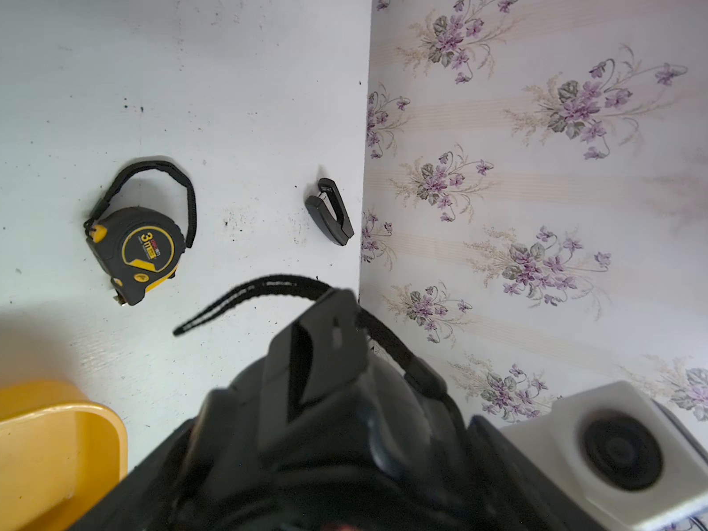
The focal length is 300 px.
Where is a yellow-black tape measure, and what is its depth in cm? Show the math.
Pixel: (136, 242)
Edges: (110, 276), (182, 172)
Span in pixels = sqrt((182 - 110)^2 + (276 - 172)^2) = 126 px
True span: about 10.7 cm
Depth = focal length * true span / span in pixels = 300 * 10.7 / 126 = 25.5 cm
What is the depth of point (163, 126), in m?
0.265
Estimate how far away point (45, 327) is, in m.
0.229
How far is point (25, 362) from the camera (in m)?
0.224
